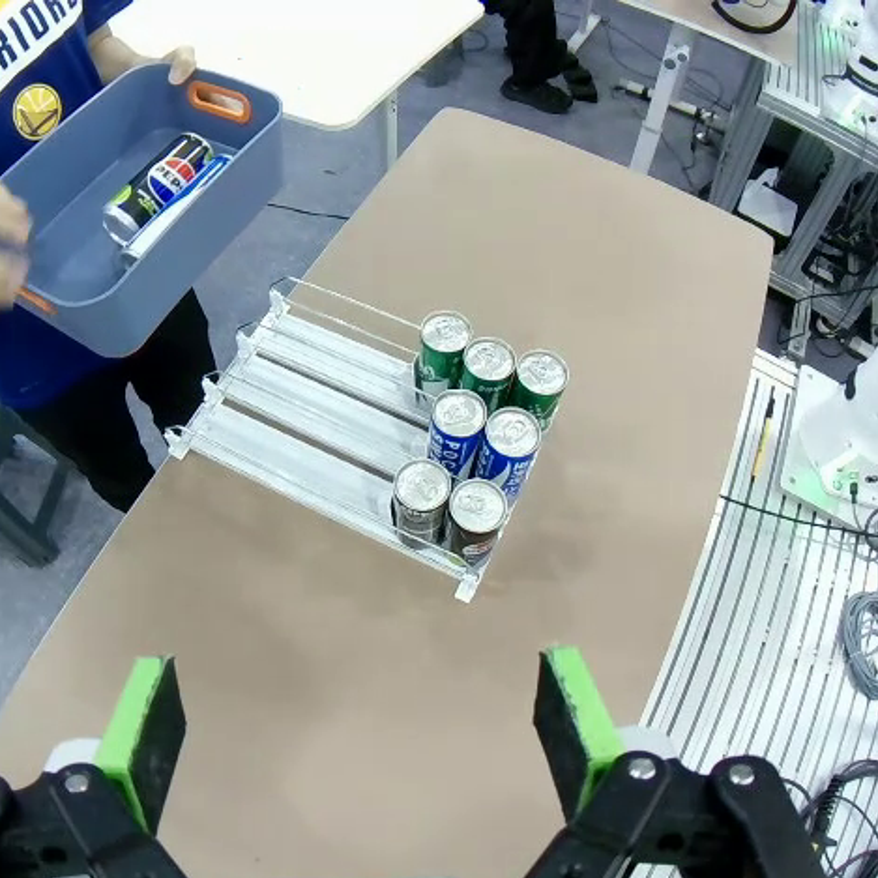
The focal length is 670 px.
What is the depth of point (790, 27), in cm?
128.5
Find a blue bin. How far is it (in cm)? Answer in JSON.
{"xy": [77, 163], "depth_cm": 59.8}
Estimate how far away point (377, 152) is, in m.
2.283
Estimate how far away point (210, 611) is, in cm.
68.3
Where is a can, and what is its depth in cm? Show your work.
Pixel: (459, 412)
Opposite edges: (431, 427), (480, 440)
Apparent size = √((480 - 431)² + (440 - 427)²) = 51 px
Physical size ≈ 4.7 cm
Depth = focal length × physical size / apparent size = 670 × 4.7 / 51 = 61.7 cm
